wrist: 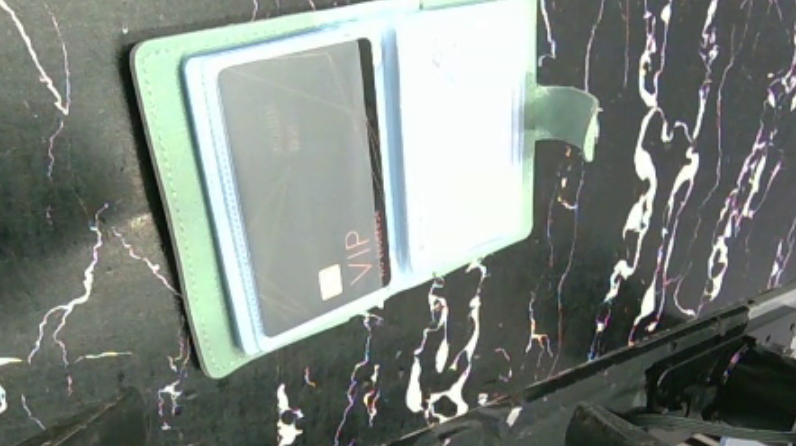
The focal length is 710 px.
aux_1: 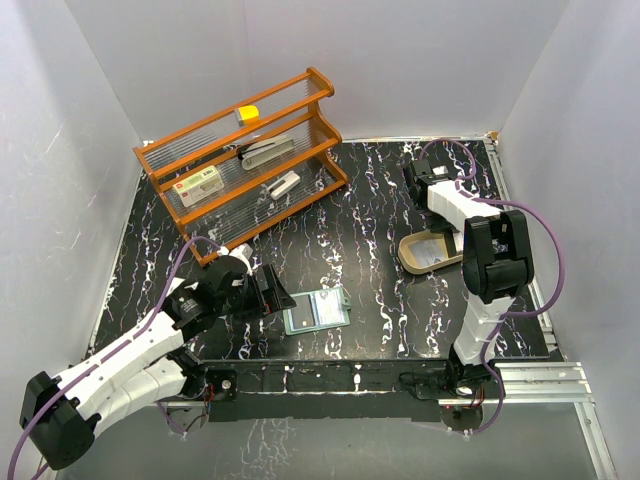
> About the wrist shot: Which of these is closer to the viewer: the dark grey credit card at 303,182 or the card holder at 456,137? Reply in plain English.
It looks like the dark grey credit card is nearer.
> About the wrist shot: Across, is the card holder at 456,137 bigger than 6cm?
yes
